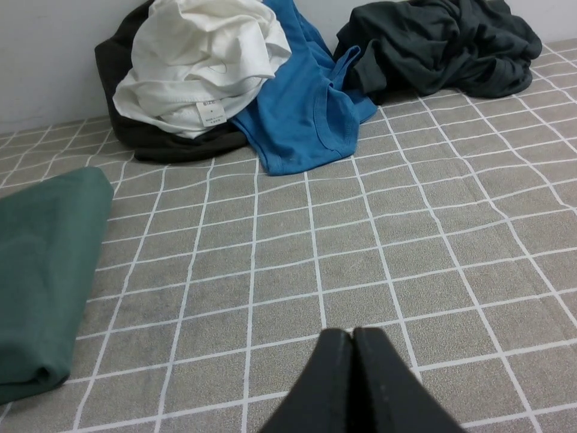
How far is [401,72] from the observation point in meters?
0.596

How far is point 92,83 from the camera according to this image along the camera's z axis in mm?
740

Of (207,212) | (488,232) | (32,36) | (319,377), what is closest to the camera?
(319,377)

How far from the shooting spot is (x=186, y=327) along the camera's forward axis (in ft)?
1.209

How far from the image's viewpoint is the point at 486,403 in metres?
0.271

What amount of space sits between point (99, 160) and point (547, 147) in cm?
46.6

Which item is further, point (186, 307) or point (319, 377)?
point (186, 307)

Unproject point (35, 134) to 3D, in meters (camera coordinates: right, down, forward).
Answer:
(-0.332, -0.108, 0.755)

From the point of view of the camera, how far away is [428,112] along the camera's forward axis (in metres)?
0.590

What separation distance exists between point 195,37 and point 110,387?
1.191 ft

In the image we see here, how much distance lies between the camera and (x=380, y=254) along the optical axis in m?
0.392

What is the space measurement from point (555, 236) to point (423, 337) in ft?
0.435

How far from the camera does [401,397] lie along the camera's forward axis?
0.083 metres

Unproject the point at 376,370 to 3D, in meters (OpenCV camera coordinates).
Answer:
(0.015, 0.026, 0.093)

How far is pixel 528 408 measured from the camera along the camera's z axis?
0.263 meters

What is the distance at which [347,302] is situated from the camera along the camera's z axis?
1.169 feet

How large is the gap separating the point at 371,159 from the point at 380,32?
0.505ft

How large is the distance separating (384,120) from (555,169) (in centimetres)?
20.4

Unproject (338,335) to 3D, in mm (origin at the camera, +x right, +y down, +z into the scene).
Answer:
(10, 24, 108)

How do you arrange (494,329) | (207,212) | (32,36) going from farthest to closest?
(32,36) > (207,212) > (494,329)

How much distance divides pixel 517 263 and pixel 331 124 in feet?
0.872

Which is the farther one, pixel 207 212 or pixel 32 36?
pixel 32 36

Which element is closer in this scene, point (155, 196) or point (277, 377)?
point (277, 377)
